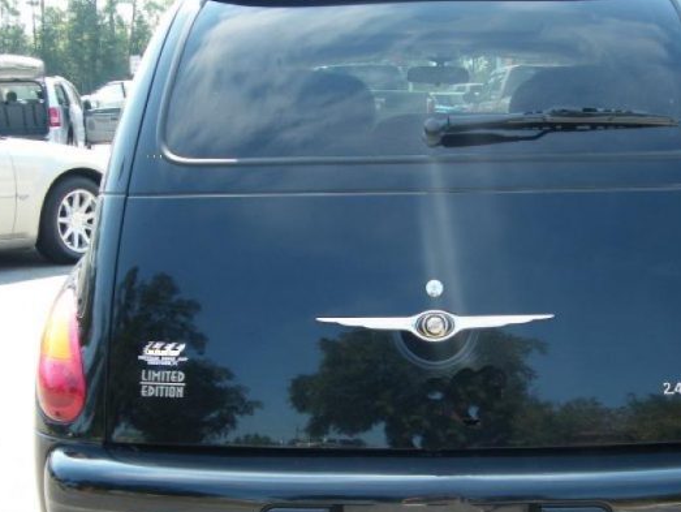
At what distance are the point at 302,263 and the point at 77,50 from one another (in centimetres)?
7288

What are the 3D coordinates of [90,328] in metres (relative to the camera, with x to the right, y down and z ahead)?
(-0.55, 0.16, 2.47)

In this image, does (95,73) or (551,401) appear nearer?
(551,401)

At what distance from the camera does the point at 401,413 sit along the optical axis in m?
2.26

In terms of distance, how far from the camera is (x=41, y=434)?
254 cm

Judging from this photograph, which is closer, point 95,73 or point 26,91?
point 26,91

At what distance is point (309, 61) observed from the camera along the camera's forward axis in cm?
260

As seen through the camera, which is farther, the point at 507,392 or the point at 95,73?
the point at 95,73

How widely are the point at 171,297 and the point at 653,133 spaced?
112 cm

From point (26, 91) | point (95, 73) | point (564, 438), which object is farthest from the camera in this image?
point (95, 73)

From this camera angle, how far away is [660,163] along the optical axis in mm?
2374

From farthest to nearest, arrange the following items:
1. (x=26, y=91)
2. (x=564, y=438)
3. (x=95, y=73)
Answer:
1. (x=95, y=73)
2. (x=26, y=91)
3. (x=564, y=438)

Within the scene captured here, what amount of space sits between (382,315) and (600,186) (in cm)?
55

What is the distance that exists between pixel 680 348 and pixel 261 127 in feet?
3.43

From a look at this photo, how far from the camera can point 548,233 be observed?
2317 mm

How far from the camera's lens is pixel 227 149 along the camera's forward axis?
2.50m

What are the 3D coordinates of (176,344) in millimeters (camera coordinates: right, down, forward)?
(-349, 189, 2367)

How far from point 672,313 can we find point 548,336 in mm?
267

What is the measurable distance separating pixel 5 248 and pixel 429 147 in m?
7.35

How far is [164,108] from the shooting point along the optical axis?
261cm

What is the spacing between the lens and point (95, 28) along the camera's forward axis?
2847 inches

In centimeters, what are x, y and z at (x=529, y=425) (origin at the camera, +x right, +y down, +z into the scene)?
(39, 35, 225)

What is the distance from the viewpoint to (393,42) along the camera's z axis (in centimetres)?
264
